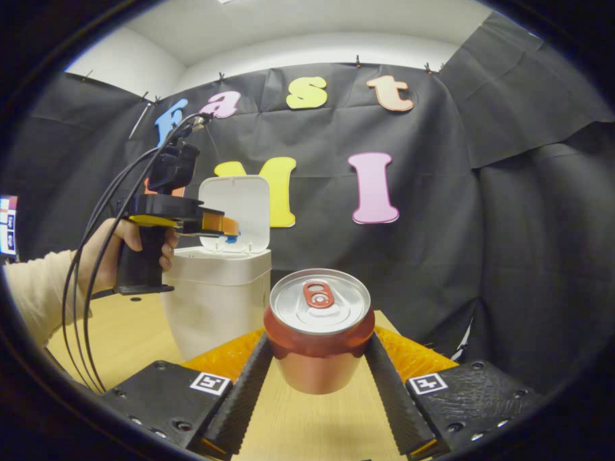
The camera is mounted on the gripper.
depth of the bin (meters): 0.315
the lid at 239,203 → point 426,310 length (meters): 0.770
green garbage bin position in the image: no green garbage bin in view
the red pop can at 319,335 distance from lens (meters): 0.097
